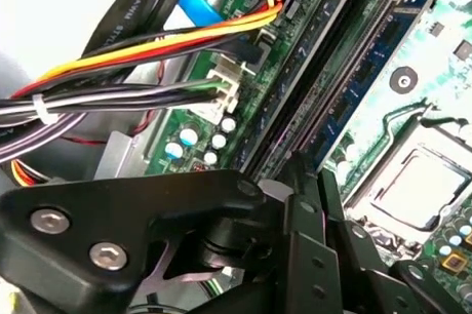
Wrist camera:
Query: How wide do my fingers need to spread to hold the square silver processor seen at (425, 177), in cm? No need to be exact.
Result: 5 cm.
